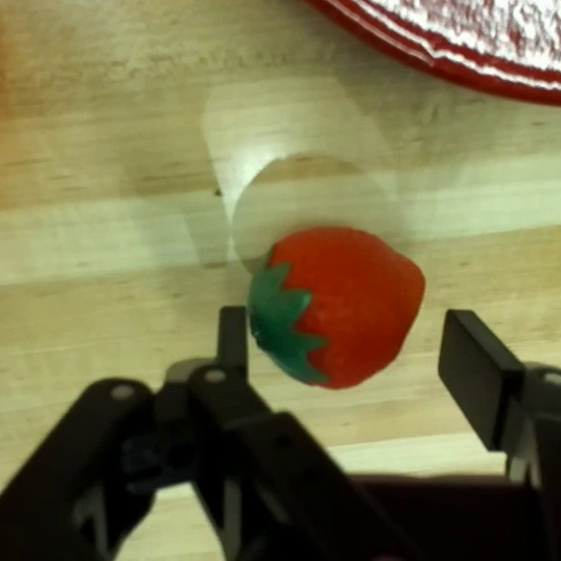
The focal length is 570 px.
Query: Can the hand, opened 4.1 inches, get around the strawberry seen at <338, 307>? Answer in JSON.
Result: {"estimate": true}
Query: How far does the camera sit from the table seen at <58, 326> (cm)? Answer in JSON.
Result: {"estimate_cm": 18.7}
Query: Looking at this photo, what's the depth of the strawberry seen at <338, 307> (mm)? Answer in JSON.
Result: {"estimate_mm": 145}
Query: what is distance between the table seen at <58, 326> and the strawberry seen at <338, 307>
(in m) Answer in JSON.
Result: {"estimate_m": 0.096}
